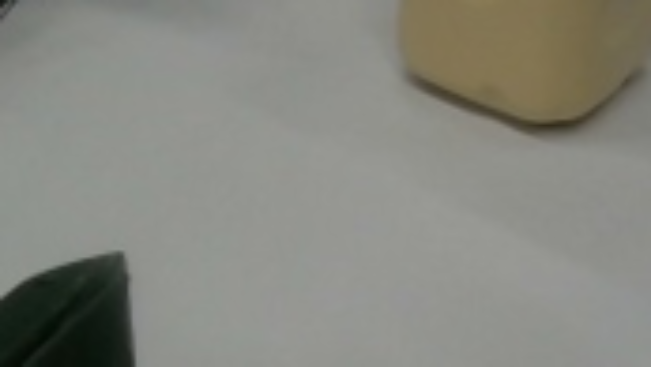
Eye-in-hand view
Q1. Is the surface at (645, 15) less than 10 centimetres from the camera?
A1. No.

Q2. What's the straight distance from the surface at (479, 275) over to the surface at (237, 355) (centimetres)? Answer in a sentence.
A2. The Euclidean distance from the surface at (479, 275) to the surface at (237, 355) measures 7.4 centimetres.

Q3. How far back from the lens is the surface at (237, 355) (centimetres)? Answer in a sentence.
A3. The distance between the camera and the surface at (237, 355) comes out to 20.1 centimetres.

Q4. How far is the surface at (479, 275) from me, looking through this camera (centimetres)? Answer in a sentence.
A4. The z-distance from the camera to the surface at (479, 275) is 21.9 centimetres.

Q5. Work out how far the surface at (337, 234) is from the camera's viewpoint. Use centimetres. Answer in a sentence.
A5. Measured from the camera, the surface at (337, 234) is 23.7 centimetres away.

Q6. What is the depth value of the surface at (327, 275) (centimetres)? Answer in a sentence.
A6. Looking through the camera, the surface at (327, 275) is about 22.3 centimetres away.

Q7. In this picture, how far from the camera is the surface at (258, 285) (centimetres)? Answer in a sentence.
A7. The z-distance from the camera to the surface at (258, 285) is 22.2 centimetres.

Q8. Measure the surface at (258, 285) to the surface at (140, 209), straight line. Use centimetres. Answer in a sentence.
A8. The straight-line distance between the surface at (258, 285) and the surface at (140, 209) is 5.5 centimetres.

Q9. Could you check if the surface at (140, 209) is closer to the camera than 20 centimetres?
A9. No.

